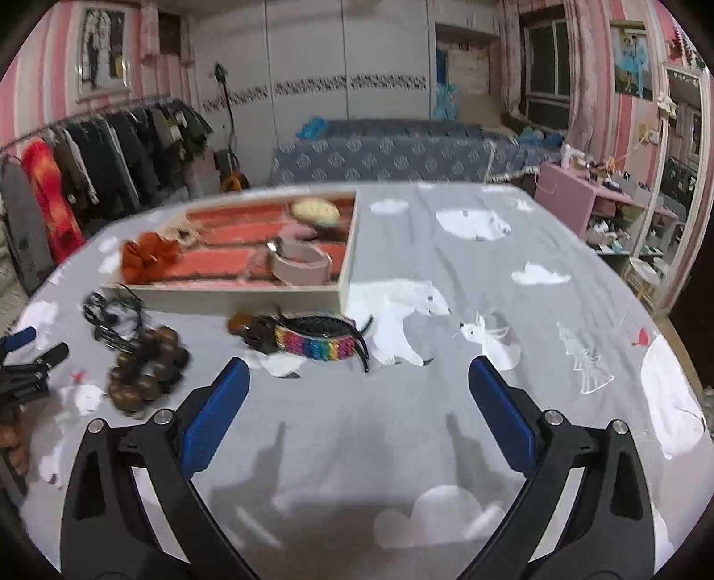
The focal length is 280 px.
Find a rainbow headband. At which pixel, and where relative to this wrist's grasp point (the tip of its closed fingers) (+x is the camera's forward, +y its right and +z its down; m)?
(319, 345), offset (0.066, -0.028, 0.008)

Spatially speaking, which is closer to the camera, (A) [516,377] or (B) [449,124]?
(A) [516,377]

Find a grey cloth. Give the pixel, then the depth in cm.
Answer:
(512,277), 25.9 cm

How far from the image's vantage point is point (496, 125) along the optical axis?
2.841 m

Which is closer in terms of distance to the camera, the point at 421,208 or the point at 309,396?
the point at 309,396

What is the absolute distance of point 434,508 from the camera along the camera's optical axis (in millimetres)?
106

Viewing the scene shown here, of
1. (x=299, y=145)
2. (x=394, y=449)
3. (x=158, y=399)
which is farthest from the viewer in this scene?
(x=299, y=145)

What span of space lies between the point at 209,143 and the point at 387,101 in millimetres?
2337

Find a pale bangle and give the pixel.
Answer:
[301, 265]

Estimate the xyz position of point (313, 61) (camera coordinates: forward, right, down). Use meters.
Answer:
(2.432, -0.515, -2.631)

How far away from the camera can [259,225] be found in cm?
40.0

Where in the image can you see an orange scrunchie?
(149, 258)

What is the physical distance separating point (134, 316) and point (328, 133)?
8.902 ft

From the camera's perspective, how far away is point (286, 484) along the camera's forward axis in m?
0.123

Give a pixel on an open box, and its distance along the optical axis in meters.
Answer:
(250, 295), 0.226 meters

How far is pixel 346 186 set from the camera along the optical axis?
52.1 centimetres

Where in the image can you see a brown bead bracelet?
(145, 370)

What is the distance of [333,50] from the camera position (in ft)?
7.716

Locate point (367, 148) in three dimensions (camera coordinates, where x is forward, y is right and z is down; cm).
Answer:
(135.8, 5.5, -73.0)

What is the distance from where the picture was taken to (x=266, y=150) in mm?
3082

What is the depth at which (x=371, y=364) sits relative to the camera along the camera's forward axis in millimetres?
193

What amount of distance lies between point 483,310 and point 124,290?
389 mm

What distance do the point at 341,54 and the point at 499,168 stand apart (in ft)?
8.070
